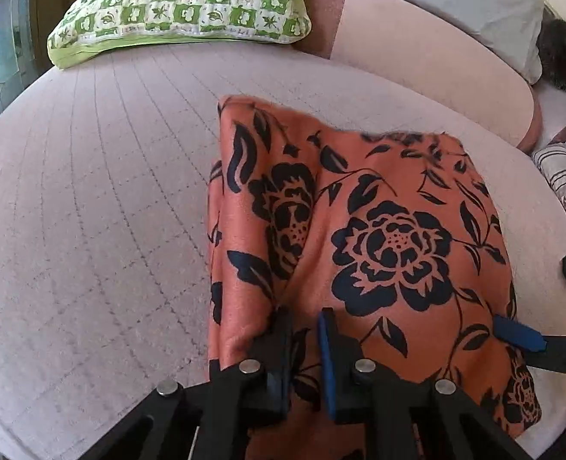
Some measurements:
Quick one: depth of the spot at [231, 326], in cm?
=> 10 cm
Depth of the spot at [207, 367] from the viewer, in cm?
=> 11 cm
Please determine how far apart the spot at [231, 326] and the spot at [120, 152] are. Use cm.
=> 17 cm
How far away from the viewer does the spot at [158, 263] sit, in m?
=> 0.13 m
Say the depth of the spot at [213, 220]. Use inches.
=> 6 in
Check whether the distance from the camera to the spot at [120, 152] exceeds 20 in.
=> No
